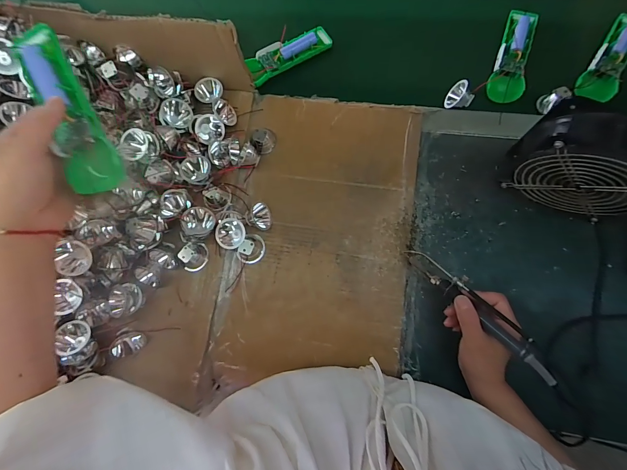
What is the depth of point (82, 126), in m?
0.280
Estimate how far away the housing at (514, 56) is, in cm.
48.3
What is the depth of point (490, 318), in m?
0.350
